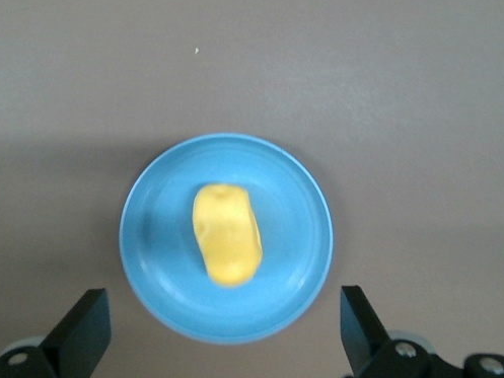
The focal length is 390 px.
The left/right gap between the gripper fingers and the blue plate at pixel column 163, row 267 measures 7.1 cm to the left.
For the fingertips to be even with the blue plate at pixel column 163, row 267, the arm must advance 20.7 cm.
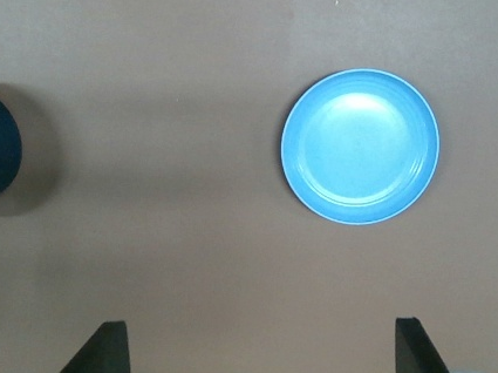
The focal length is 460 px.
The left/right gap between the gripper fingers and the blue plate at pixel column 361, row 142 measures 10.3 cm to the right.
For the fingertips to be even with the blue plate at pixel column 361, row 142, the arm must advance 42.2 cm.
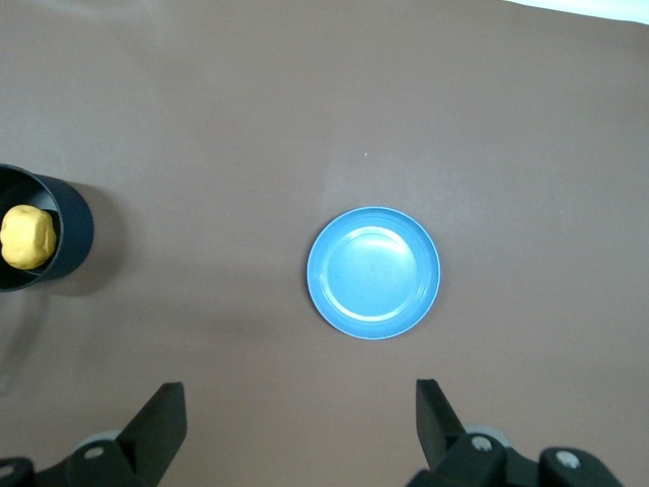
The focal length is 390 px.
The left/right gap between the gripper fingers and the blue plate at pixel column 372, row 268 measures 8.4 cm to the right.
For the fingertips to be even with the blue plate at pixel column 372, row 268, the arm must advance 43.3 cm.
